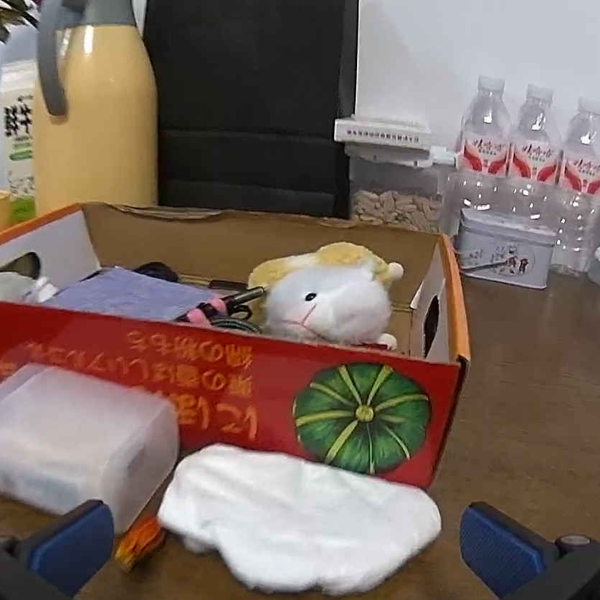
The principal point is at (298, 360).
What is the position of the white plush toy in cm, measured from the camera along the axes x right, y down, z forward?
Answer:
(2.2, -4.2, 27.7)
